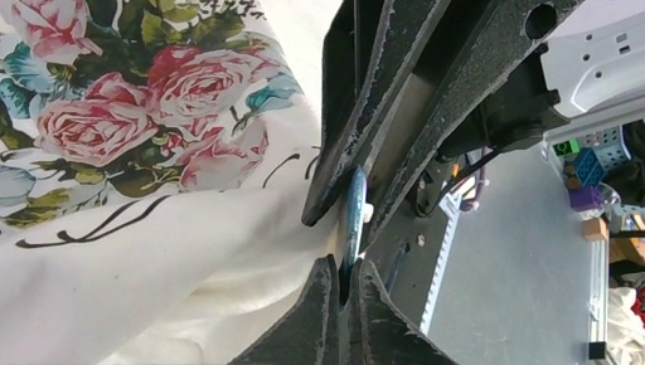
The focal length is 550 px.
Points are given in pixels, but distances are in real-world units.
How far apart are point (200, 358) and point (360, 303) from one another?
0.243 m

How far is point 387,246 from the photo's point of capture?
0.479 m

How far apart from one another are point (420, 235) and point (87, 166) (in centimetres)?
31.5

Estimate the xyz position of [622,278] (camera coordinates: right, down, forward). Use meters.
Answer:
(2.035, 0.652, 3.531)

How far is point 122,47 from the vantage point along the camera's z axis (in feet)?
1.109

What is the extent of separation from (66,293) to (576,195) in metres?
0.832

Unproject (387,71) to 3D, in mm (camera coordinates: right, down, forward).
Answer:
(17, -29, 141)

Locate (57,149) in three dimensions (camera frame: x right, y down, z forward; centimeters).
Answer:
(-14.0, -1.7, 29.6)

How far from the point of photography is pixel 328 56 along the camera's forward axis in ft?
0.610

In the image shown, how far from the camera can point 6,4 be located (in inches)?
11.50

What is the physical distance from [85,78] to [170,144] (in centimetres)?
6.5

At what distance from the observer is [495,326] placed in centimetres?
59.3

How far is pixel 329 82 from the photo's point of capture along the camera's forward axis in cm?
17.8

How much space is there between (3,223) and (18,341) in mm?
57

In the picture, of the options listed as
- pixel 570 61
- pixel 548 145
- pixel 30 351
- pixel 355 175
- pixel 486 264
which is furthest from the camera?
pixel 548 145

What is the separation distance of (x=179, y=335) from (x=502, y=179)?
1.693 ft

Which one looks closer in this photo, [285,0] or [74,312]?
[74,312]

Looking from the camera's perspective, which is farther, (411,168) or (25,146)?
(25,146)

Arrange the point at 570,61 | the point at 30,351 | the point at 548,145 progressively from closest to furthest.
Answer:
the point at 30,351 → the point at 570,61 → the point at 548,145

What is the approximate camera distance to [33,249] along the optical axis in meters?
0.280

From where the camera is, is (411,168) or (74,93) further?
(74,93)

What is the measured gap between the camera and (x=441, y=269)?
535 mm

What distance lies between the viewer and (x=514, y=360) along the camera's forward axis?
23.88 inches
